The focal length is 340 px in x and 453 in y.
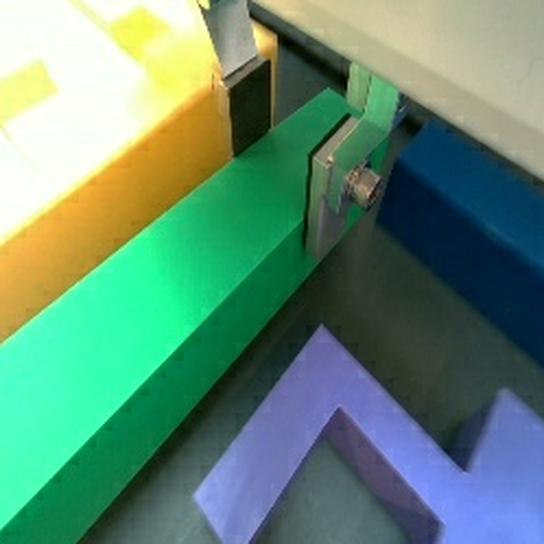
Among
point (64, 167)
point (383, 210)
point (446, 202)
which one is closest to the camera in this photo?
point (64, 167)

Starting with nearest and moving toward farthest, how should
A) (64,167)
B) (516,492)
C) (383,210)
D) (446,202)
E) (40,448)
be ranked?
(40,448) < (516,492) < (64,167) < (446,202) < (383,210)

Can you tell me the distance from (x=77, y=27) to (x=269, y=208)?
161 mm

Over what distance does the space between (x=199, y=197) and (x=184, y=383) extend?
5.7 centimetres

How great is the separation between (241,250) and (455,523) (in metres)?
0.10

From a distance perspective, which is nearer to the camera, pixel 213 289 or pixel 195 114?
pixel 213 289

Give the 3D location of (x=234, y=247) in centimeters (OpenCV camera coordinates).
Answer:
(-1.4, -0.7, 12.8)

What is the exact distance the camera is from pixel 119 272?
11.9 cm

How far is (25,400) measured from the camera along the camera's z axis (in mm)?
96

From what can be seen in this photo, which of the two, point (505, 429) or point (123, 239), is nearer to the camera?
point (505, 429)

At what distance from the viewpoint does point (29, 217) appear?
4.95 inches

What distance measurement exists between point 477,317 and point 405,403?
0.191 feet

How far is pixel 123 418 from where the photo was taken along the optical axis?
3.95 inches

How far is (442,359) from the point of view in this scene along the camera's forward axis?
0.550ft

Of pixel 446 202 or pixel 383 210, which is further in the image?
pixel 383 210

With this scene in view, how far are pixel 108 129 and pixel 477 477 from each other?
0.579ft

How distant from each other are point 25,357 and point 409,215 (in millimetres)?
177

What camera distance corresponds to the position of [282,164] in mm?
152

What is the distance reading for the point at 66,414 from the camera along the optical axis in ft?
0.31

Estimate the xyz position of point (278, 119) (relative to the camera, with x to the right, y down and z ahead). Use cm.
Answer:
(0.5, -8.3, 24.5)

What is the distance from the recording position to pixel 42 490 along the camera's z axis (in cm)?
8.7

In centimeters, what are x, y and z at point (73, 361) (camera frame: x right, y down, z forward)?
(-6.1, 2.1, 10.3)

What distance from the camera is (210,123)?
0.18 meters
